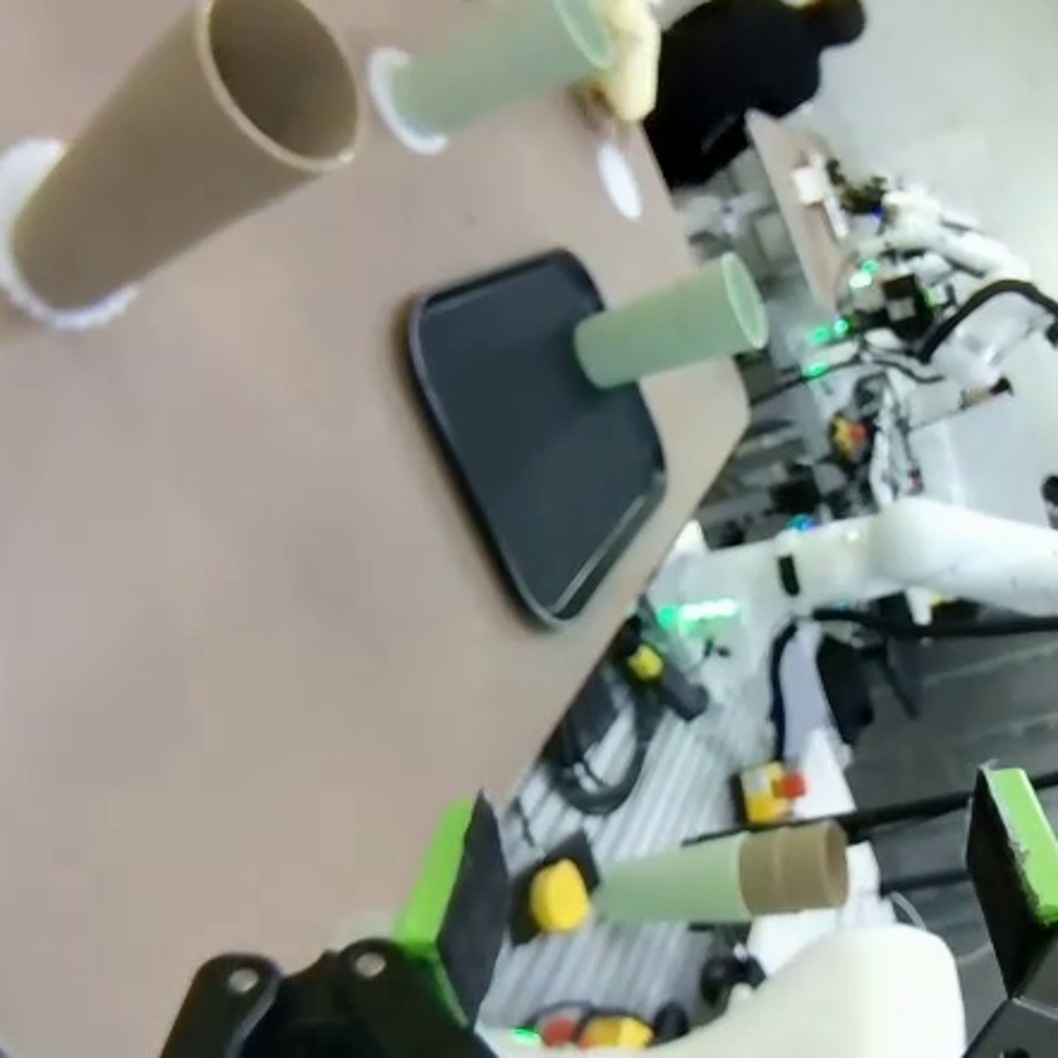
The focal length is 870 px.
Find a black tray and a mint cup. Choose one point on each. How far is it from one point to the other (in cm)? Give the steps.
Black tray: at (554, 458), depth: about 70.3 cm
Mint cup: at (702, 317), depth: about 73.9 cm
Difference in the image plane: about 17.4 cm
Depth difference = 73.9 - 70.3 = 3.6 cm
Total distance = sqrt(difference in the image plane^2 + depth difference^2) = sqrt(17.4^2 + 3.6^2) = 17.8 cm
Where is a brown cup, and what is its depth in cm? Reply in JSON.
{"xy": [154, 154], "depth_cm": 25.2}
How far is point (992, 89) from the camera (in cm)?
473.8
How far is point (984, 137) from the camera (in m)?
4.87
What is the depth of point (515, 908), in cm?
71.7
